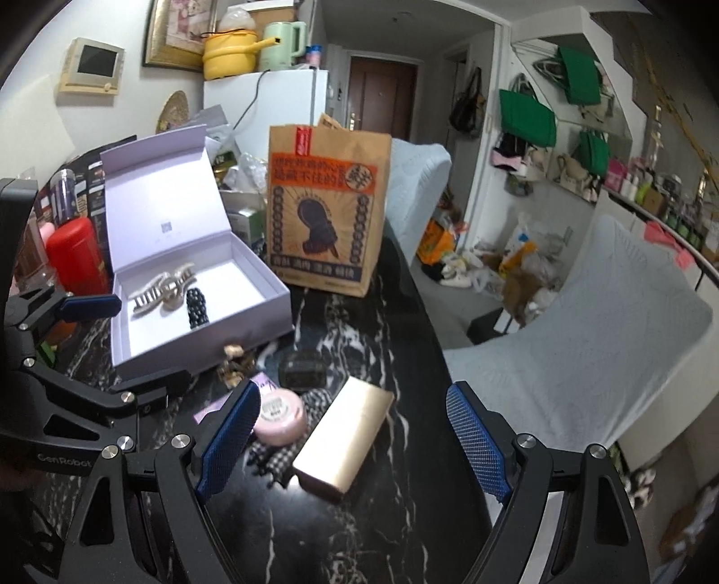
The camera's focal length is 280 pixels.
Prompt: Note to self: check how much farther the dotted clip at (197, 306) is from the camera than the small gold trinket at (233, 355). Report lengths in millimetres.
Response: about 56 millimeters

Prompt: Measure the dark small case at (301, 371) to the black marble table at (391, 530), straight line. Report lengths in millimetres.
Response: about 190 millimeters

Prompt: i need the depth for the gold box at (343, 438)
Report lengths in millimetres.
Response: about 201 millimeters

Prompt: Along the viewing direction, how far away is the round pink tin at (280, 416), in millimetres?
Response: about 206 millimeters

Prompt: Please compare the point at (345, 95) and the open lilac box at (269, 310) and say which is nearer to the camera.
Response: the open lilac box at (269, 310)

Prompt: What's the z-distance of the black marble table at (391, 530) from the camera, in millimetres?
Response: about 169 millimeters

